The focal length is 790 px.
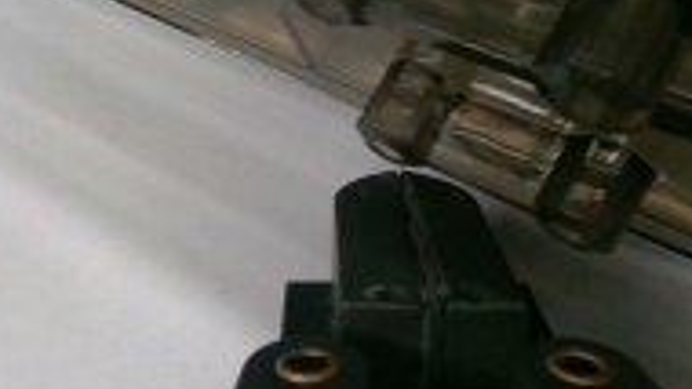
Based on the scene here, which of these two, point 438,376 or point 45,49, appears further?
point 45,49

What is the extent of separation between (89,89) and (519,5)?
9.5cm

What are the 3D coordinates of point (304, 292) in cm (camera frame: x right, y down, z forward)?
(-0.5, 1.1, 8.7)

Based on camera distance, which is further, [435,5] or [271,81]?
[271,81]

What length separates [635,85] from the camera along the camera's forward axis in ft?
0.20

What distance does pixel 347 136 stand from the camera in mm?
124

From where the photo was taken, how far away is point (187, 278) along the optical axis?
12.2cm

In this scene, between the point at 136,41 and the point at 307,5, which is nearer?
the point at 307,5

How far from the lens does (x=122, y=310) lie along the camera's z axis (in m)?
0.12

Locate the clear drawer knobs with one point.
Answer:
(617, 23)

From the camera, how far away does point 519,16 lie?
67 mm

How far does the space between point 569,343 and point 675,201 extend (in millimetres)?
33

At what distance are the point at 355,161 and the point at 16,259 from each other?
60 mm

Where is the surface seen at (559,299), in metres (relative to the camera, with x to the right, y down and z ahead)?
(0.028, 0.014, 0.108)

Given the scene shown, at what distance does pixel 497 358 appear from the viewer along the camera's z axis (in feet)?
0.24

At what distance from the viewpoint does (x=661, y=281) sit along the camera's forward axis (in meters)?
0.10

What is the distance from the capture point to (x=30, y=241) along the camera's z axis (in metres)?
0.13

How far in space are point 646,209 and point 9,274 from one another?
0.10m
